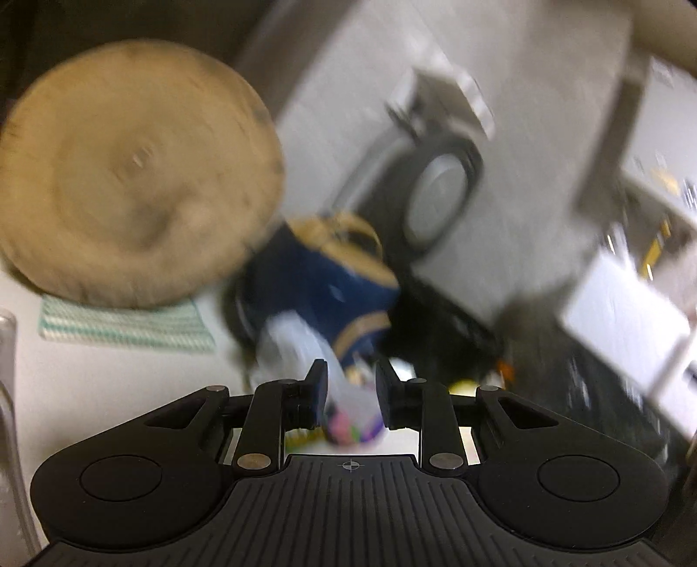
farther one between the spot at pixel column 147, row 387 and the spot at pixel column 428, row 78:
The spot at pixel column 428, row 78.
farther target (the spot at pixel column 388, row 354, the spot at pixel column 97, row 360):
The spot at pixel column 388, row 354.
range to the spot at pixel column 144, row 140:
28.5 cm.
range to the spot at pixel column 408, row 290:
55.3 cm.
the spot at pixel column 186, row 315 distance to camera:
39.9 cm.
